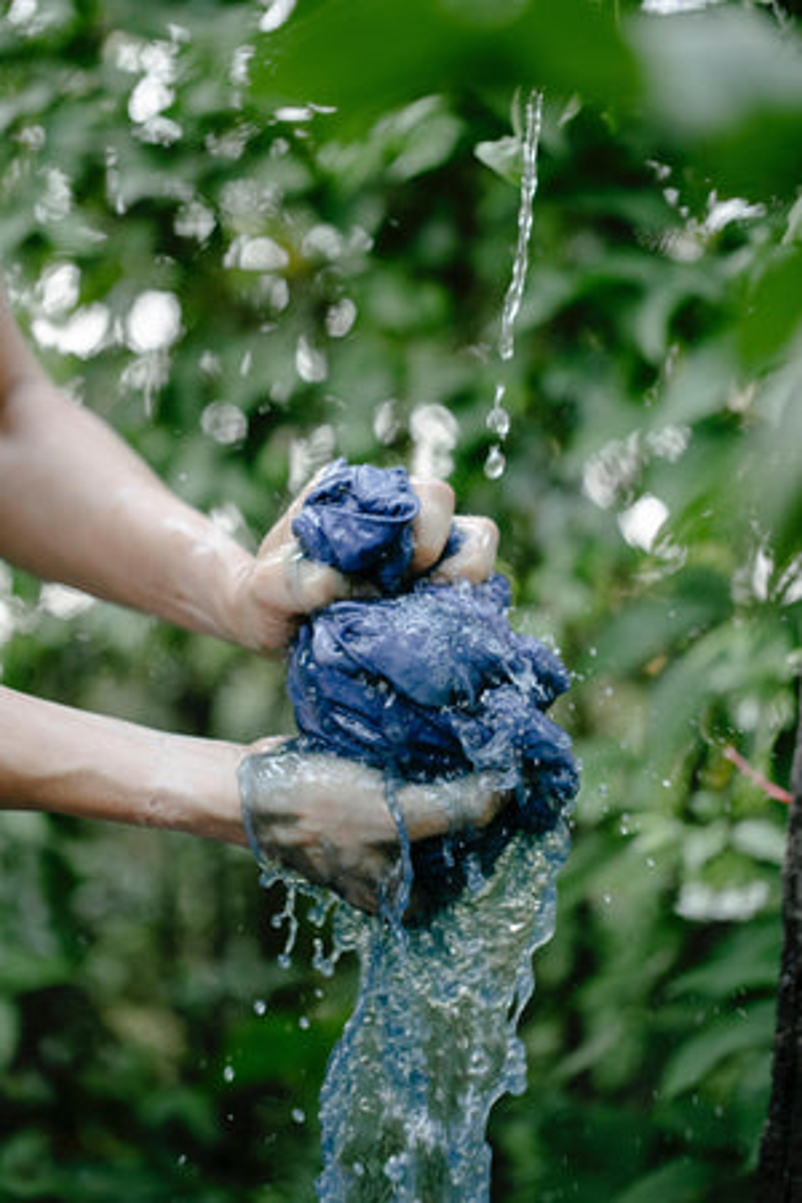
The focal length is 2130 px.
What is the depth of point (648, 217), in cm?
192.7
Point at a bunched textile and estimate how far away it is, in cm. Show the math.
Pixel: (423, 664)
Opposite edges: (311, 493), (541, 824)
Apparent span = sqrt((541 - 311)^2 + (824 - 493)^2) = 403 px
Actual span: about 25.0 cm
Depth = focal length * actual span / apparent span = 2130 * 25.0 / 403 = 132.1 cm
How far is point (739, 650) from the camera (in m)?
1.779
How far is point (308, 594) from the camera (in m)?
1.352
